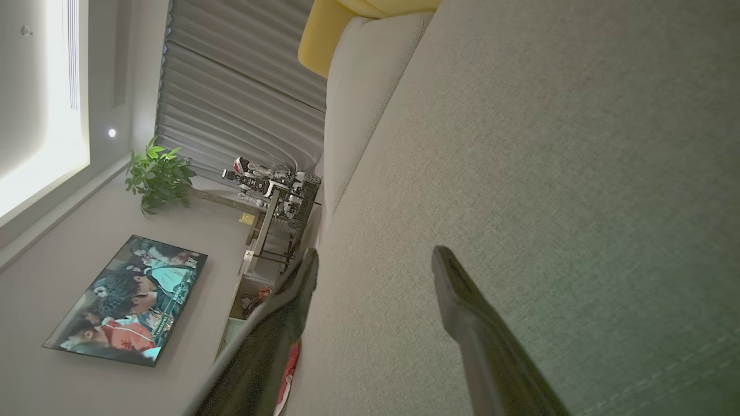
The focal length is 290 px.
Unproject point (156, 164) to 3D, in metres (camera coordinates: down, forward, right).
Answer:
(-0.492, 3.284, -2.459)

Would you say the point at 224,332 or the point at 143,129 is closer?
the point at 224,332

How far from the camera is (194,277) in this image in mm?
2748

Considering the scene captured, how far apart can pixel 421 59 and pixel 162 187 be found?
3845 millimetres

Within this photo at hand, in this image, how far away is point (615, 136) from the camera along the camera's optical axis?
0.429ft

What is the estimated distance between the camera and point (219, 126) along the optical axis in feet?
12.201

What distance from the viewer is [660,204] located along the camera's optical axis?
0.373ft

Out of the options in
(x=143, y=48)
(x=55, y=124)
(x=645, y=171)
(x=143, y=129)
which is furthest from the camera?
(x=143, y=129)

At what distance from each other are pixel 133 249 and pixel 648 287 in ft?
11.633

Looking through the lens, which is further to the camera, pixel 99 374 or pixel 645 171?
pixel 99 374

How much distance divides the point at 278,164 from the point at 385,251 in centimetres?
408.2

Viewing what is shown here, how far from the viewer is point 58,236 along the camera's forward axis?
2.535 meters

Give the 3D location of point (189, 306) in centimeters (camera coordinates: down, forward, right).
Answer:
(89.7, 256.7, -161.9)

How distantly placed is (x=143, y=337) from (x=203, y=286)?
0.624 metres

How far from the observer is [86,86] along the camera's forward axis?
261.7 centimetres

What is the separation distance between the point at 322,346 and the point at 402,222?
20.1 centimetres

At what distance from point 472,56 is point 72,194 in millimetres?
4197

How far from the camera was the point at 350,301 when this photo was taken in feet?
1.033

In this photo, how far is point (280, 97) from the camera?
3.599m

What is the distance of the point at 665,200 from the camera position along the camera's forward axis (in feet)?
0.369

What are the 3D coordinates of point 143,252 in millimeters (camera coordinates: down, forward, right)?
(438, 2736, -2183)

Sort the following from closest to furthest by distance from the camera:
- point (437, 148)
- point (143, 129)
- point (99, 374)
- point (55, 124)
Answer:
point (437, 148)
point (99, 374)
point (55, 124)
point (143, 129)

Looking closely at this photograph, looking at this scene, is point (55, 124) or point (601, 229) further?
point (55, 124)
